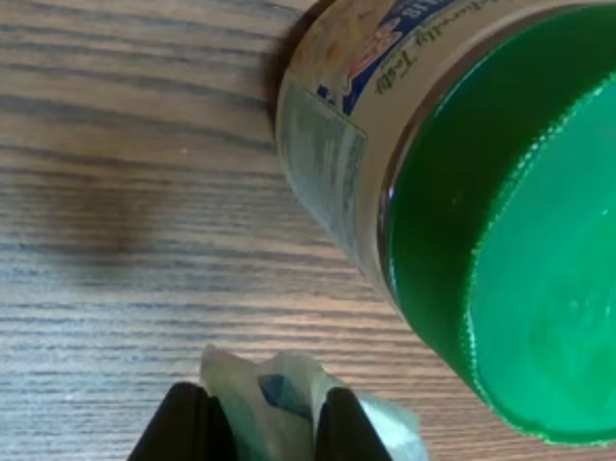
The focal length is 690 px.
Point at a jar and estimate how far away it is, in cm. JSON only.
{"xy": [566, 155], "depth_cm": 8.7}
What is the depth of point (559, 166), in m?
0.087
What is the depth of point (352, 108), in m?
0.123
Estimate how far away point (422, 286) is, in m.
0.101
